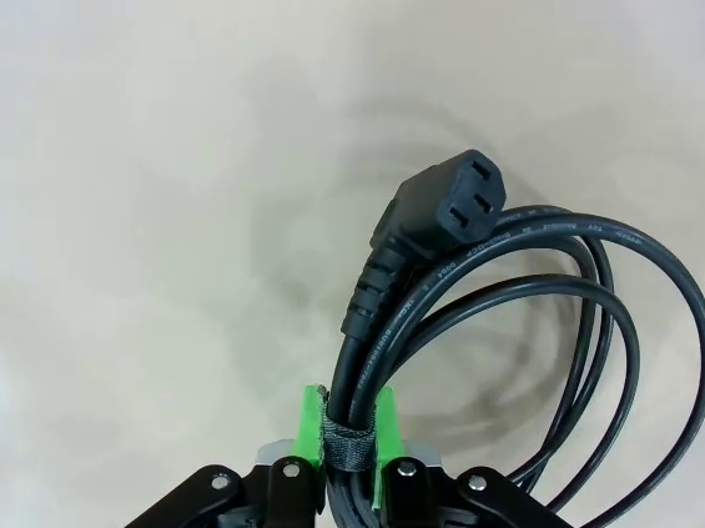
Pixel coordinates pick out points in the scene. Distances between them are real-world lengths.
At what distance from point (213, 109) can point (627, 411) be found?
21.9cm

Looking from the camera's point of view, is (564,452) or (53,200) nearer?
(53,200)

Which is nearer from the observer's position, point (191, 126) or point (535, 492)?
point (191, 126)

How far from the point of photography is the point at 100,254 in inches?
7.14

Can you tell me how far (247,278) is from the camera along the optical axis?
184 mm

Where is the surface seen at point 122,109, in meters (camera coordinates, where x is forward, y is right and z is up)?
(0.167, -0.097, 0.067)

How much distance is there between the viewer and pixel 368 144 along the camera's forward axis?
0.564ft

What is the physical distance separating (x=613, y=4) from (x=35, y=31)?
267 millimetres

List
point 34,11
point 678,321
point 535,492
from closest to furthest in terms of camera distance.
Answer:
point 34,11 < point 678,321 < point 535,492

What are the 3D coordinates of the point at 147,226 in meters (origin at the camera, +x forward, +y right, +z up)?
(0.179, -0.087, 0.017)

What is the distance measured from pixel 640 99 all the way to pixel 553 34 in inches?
1.98

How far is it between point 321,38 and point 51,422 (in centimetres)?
24.0

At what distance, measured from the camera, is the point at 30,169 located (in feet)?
0.56

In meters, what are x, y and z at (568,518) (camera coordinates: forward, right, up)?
(0.218, 0.132, -0.150)

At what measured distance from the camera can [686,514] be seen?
22.5 centimetres

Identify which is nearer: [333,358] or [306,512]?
[306,512]

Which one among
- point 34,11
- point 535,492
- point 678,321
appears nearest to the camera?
point 34,11

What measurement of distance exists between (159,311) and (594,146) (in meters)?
0.20

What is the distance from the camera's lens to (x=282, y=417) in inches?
7.84

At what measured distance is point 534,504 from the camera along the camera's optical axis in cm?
8.7

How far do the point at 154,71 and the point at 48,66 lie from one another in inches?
2.33

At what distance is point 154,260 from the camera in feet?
0.60

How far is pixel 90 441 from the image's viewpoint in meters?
0.20
